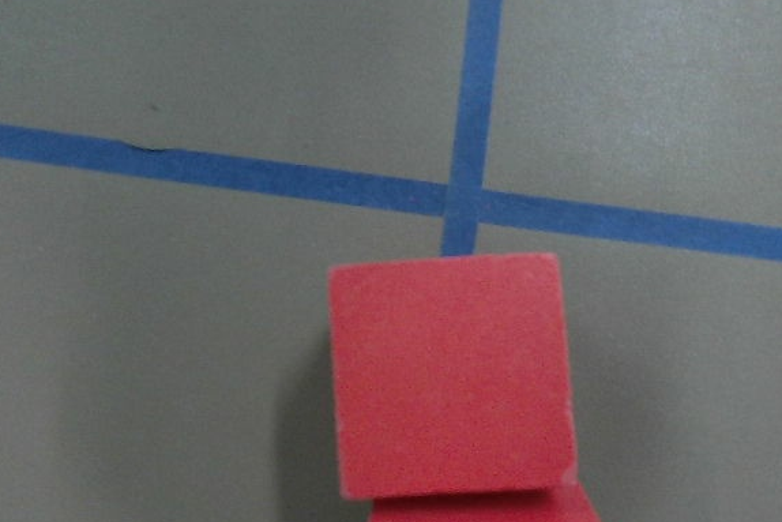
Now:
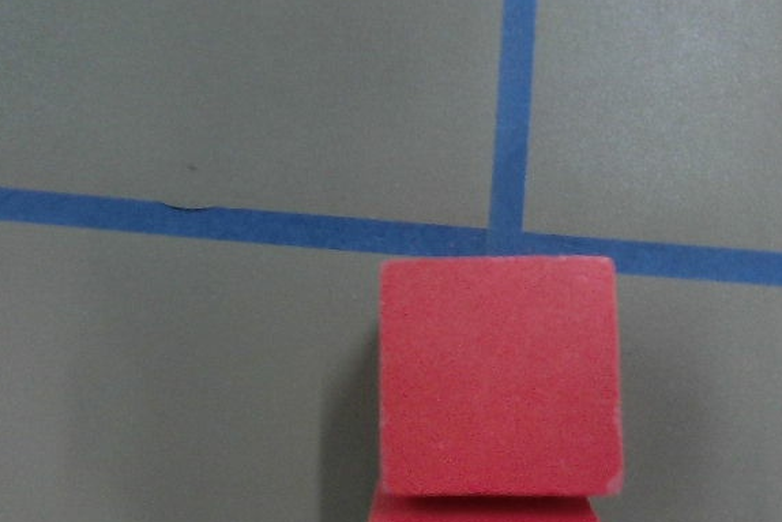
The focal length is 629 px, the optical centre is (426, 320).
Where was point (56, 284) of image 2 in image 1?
[10, 219]
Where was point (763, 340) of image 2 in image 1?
[710, 305]
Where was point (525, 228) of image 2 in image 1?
[484, 185]
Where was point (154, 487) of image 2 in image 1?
[103, 426]
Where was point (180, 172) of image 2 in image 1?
[141, 112]
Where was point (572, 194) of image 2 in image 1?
[533, 154]
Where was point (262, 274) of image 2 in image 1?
[220, 219]
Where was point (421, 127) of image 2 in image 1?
[387, 80]
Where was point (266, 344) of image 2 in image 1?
[221, 288]
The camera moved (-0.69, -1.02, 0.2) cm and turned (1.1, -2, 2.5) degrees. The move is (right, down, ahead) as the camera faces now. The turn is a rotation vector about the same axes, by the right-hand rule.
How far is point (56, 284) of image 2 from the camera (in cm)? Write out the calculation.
Match in image 1: (10, 219)
Lens distortion: small
Corrected for the turn = (10, 219) rotated by (-1.1, 2, -2.5) degrees = (38, 251)
Shift in y = 251 − 284 = -33 px
Pixels from centre = 251 − 320 = -69 px
Depth = (focal length × move down − pixels from centre × move ahead) ÷ shift = (629 × (-1.02) − (-69) × 0.2) ÷ (-33) = (-641.58 − (-13.8)) ÷ (-33) = -627.78 ÷ (-33) = 19.0 cm
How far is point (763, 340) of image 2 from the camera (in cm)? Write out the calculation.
Match in image 1: (710, 305)
Lens distortion: small
Corrected for the turn = (710, 305) rotated by (-1.1, 2, -2.5) degrees = (736, 304)
Shift in y = 304 − 340 = -36 px
Pixels from centre = 304 − 320 = -16 px
Depth = (focal length × move down − pixels from centre × move ahead) ÷ shift = (629 × (-1.02) − (-16) × 0.2) ÷ (-36) = (-641.58 − (-3.2)) ÷ (-36) = -638.38 ÷ (-36) = 17.7 cm
